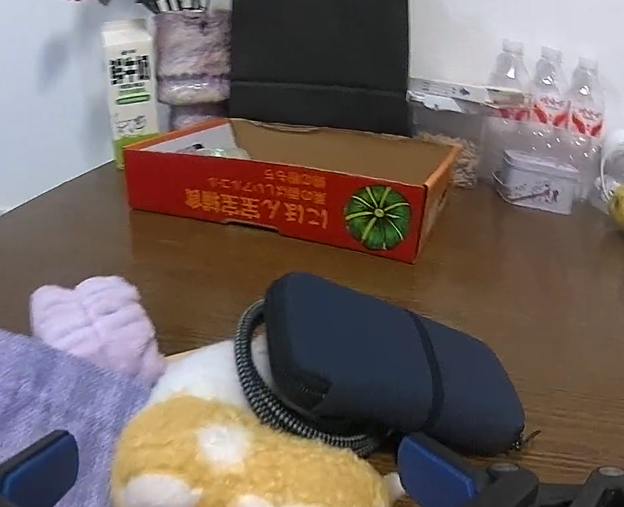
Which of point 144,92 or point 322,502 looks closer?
point 322,502

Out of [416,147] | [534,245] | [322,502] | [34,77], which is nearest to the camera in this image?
[322,502]

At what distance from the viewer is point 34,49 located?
826 mm

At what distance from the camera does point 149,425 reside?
0.510 ft

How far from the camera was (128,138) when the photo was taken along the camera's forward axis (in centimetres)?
68.8

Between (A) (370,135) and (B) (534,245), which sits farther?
(A) (370,135)

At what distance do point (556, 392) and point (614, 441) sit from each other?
0.167 ft

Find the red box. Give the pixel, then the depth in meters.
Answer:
(279,200), 0.448 meters

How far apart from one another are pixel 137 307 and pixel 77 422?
6.7 centimetres

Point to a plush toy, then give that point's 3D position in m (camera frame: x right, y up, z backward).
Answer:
(246, 488), at (-0.019, -0.070, -0.135)

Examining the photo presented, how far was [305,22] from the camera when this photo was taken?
2.041 ft

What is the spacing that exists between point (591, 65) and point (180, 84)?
61.4 centimetres

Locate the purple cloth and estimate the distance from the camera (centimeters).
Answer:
(41,405), 17.5 centimeters

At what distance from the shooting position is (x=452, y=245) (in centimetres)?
47.2

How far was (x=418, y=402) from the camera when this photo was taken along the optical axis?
0.187 m

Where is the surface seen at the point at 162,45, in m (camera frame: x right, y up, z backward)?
(-0.209, 0.315, -0.660)

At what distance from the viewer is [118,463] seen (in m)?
0.144

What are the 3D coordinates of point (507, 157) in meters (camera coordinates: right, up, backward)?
(0.269, 0.135, -0.628)

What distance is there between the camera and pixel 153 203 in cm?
51.0

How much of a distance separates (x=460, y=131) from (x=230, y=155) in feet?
1.024
